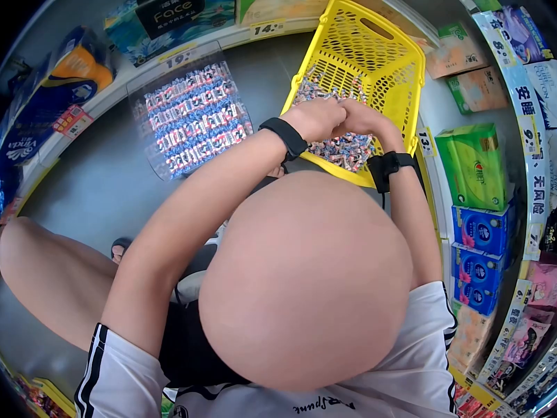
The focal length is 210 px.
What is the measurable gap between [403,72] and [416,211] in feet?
1.58

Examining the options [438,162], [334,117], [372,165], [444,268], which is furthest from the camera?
[444,268]

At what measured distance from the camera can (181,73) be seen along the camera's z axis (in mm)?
461

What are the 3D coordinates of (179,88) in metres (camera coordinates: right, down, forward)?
(-0.271, -0.328, 0.469)

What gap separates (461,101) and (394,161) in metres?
0.66

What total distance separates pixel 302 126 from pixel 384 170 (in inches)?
6.63

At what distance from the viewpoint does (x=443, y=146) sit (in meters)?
0.51

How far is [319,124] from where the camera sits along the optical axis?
0.28 metres

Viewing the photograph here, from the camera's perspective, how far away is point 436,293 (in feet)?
0.71

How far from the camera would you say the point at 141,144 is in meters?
0.48

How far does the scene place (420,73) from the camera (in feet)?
1.26

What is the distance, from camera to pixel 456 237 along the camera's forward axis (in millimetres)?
619

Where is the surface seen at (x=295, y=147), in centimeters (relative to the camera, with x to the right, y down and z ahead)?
(1.9, -7.2, 24.4)

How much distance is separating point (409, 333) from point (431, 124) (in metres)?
0.64

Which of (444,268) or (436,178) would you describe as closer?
(436,178)

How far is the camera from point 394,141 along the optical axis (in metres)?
0.30

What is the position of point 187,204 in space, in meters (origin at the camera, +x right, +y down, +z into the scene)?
(-0.083, -0.005, 0.183)

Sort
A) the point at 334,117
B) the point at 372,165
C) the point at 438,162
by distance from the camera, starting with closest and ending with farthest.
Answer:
the point at 334,117 < the point at 372,165 < the point at 438,162

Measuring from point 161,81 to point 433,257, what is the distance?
73.3 cm

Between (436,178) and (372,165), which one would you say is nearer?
(372,165)

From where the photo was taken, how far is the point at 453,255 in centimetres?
61.2

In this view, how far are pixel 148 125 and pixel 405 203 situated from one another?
2.005 ft

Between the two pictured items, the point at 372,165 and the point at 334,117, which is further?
the point at 372,165
